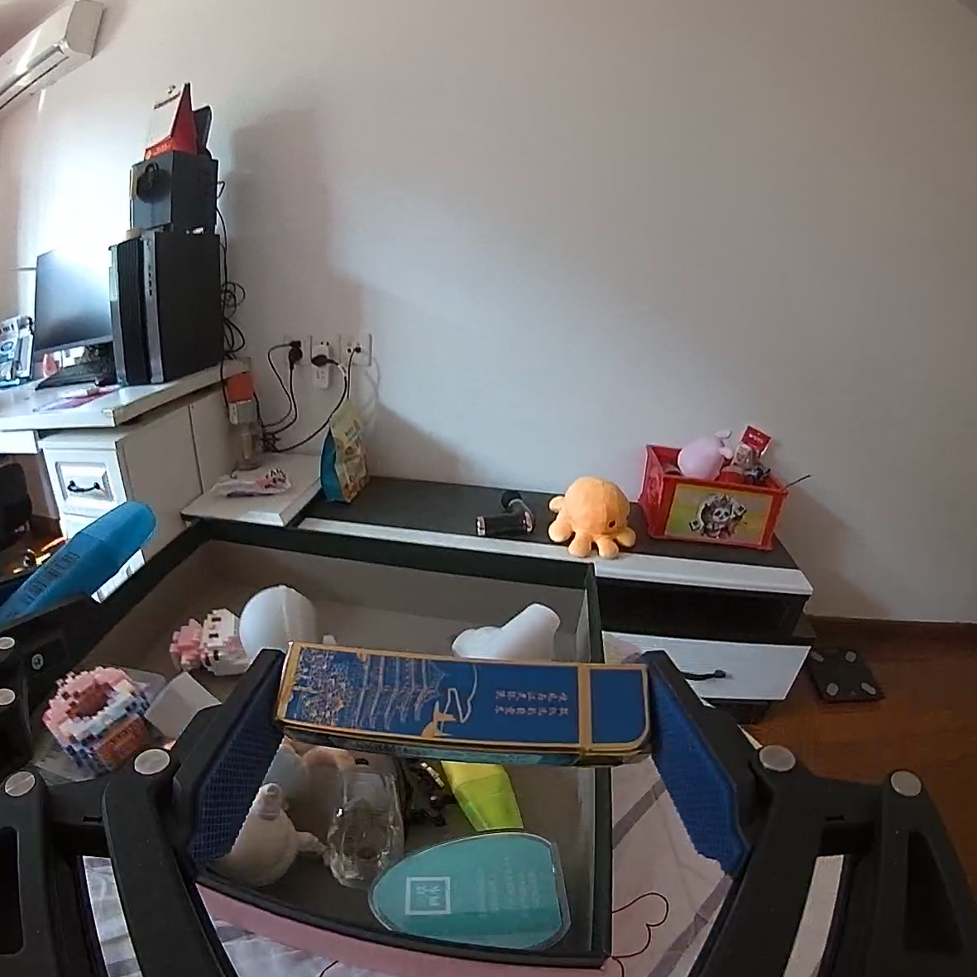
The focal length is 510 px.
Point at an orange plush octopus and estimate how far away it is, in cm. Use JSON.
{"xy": [589, 513], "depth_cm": 104.5}
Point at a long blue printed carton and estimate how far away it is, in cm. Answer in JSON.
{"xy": [462, 702], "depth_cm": 9.8}
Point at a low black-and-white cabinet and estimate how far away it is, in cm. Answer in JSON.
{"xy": [702, 572], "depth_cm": 101.1}
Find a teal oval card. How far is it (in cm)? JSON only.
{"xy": [469, 888], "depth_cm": 14.6}
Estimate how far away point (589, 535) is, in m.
1.058
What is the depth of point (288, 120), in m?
1.006
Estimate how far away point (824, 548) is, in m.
1.283
